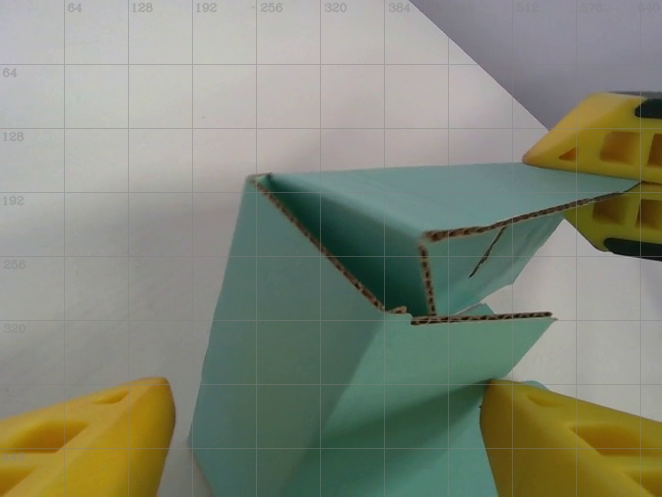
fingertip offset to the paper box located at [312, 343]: Left by 4 mm, then up by 27 mm, then back by 13 mm
